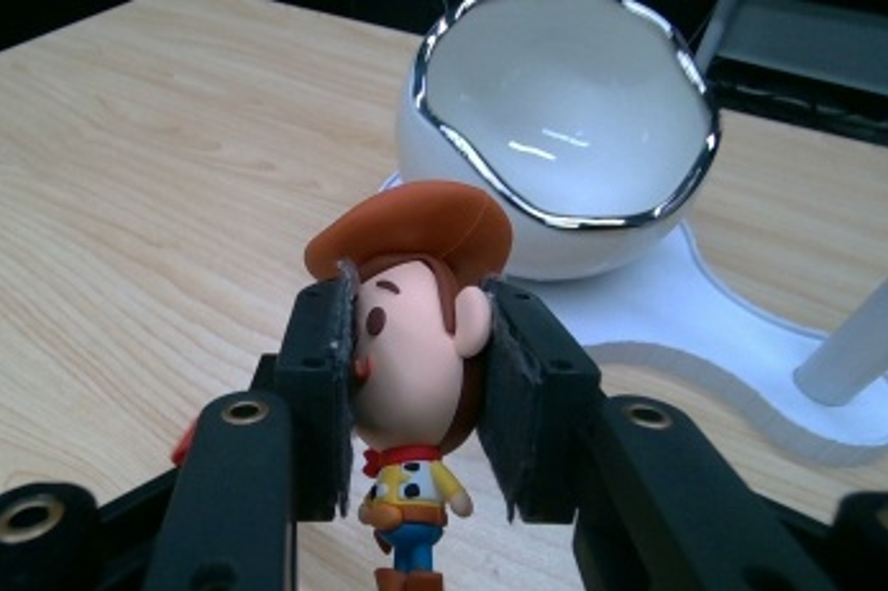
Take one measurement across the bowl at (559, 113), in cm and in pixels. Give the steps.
Actual size ≈ 12.5 cm
Edge pixels: (397, 140), (717, 140)
Apparent size = 717 − 397 = 320 px
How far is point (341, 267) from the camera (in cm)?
10.8
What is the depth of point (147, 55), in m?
0.492
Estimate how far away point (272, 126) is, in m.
0.398
